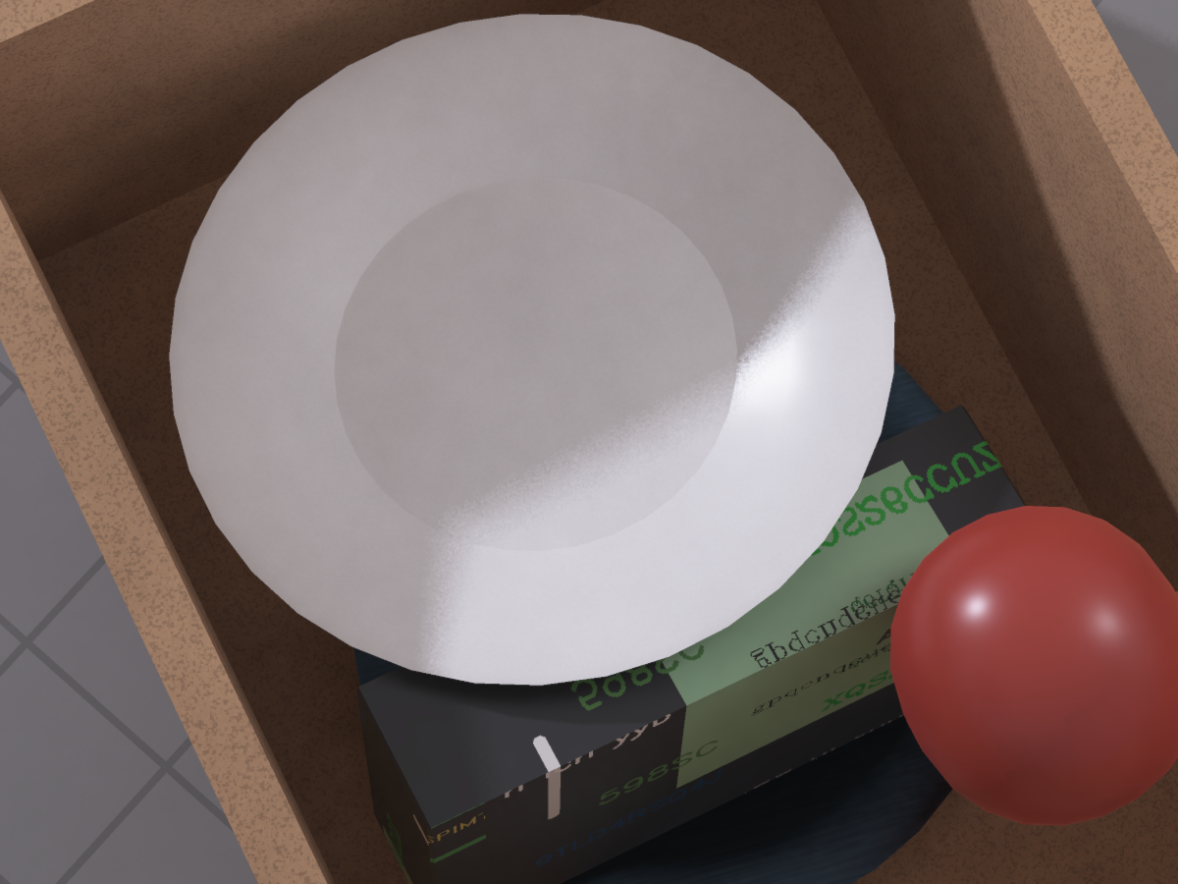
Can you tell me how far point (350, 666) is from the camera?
84.8 cm

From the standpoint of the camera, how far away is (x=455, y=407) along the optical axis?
769mm

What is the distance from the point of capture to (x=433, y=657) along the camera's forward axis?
73.1 centimetres

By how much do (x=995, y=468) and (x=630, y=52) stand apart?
0.141 m

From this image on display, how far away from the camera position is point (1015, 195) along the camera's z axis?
0.796 meters

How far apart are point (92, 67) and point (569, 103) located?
12.2cm

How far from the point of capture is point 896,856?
2.767 ft

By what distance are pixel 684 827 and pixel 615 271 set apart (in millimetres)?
158

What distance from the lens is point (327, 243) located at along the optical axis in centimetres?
78.2

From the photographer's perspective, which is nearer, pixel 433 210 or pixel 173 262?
pixel 433 210

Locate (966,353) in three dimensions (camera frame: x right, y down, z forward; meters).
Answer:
(0.107, -0.025, 0.873)

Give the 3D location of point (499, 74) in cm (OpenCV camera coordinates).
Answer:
(-2.3, -9.4, 79.0)

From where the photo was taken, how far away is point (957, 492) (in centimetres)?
75.8

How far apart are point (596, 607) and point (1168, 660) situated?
5.37 inches

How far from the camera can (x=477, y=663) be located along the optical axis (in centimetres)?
73.0

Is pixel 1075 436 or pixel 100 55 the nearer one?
pixel 100 55

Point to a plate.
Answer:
(532,349)

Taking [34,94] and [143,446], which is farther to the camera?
[143,446]
